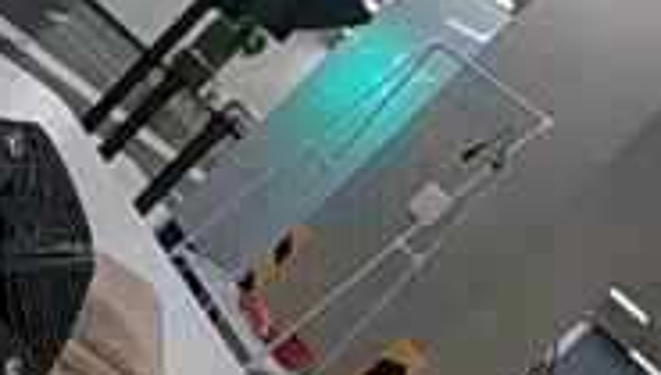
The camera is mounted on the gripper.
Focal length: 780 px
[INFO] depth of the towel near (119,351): 52 cm.
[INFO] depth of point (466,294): 242 cm.
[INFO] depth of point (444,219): 256 cm.
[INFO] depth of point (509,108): 264 cm.
